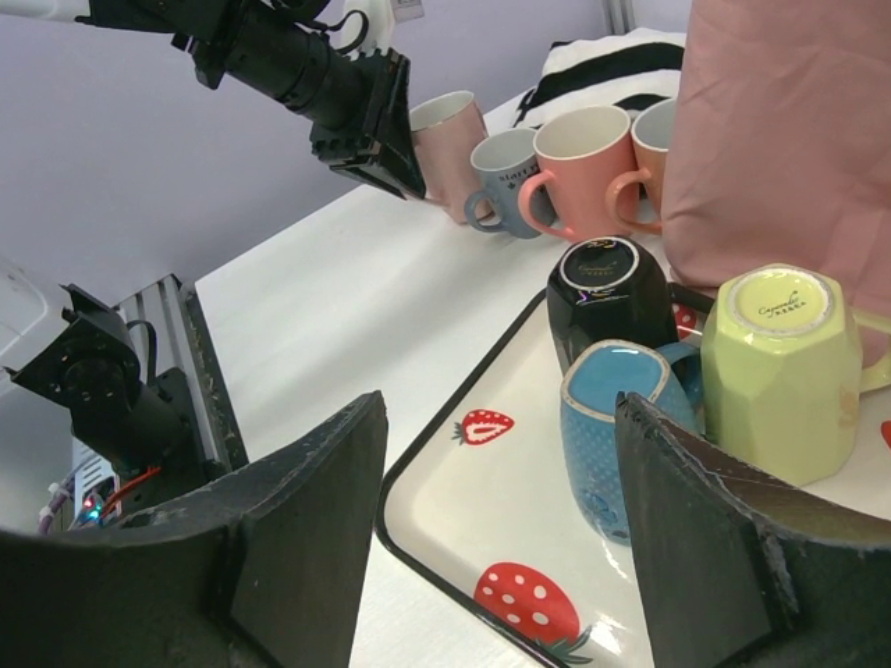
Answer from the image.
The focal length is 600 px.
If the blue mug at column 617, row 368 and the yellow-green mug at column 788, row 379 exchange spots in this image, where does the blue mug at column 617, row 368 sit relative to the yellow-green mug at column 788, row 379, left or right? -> right
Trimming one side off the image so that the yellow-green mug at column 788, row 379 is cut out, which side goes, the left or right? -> right
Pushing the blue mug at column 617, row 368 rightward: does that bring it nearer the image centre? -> no
